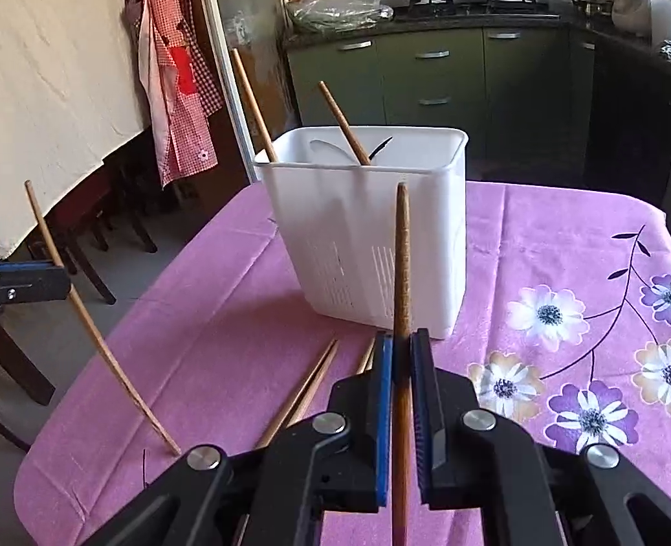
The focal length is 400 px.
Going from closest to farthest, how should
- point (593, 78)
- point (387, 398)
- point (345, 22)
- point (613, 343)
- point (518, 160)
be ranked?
point (387, 398)
point (613, 343)
point (593, 78)
point (345, 22)
point (518, 160)

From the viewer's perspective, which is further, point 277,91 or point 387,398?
point 277,91

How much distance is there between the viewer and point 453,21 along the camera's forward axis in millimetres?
1388

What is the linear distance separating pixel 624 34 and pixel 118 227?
2842 mm

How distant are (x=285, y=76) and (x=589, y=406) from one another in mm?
1807

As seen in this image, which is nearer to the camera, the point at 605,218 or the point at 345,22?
the point at 605,218

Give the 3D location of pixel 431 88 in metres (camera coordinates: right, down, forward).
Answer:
(0.412, -0.827, 1.613)

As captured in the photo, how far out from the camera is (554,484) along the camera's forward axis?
6.3 centimetres

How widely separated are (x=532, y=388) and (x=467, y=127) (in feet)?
5.590

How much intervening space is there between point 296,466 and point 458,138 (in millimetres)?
229

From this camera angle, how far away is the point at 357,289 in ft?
1.032

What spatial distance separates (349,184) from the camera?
24.3 centimetres

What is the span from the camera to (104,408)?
13.04 inches

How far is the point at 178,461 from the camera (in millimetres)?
72

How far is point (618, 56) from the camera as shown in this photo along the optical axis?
92.6 centimetres

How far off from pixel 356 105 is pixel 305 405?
5.537ft

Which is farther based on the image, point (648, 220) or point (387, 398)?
point (648, 220)

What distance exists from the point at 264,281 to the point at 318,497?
364 mm

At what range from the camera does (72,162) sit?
90.9 centimetres

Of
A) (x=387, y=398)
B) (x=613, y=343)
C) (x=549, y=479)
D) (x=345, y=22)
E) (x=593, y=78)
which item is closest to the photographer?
(x=549, y=479)

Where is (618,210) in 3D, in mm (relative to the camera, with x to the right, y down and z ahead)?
(332, -71, 381)

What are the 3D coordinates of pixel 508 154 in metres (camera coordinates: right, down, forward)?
(0.838, -0.581, 1.761)

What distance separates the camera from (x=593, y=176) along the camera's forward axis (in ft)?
4.464
